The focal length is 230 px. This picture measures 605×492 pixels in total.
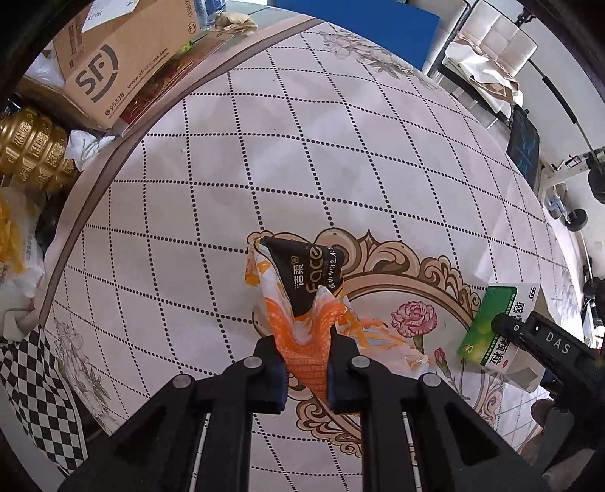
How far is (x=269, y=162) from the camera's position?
0.203 m

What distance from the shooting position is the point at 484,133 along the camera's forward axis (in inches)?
8.79

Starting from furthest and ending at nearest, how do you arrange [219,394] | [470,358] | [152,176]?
[152,176] > [470,358] > [219,394]

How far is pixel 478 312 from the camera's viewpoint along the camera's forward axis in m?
0.192

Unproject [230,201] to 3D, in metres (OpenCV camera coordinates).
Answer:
(-0.066, -0.050, 0.198)

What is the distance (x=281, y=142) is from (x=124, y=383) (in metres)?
0.312

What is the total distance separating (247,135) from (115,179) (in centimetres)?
16.9

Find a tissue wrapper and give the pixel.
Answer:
[299, 299]

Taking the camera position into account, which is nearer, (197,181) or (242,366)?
(242,366)

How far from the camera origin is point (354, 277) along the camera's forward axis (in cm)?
19.5

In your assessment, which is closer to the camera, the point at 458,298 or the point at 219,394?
the point at 219,394

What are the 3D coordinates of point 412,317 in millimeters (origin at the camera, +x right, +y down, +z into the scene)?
(99, 55, 193)

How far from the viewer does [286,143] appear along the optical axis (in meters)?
0.206

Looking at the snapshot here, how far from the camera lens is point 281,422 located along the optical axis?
17.7 cm

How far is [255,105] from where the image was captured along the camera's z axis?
0.210 metres

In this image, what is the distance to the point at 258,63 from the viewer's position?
0.218 metres

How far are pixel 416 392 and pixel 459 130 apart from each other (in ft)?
1.025

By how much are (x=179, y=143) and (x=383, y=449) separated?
0.918 feet

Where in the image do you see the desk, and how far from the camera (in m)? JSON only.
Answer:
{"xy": [265, 151], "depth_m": 0.204}

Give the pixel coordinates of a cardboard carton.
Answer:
(114, 64)
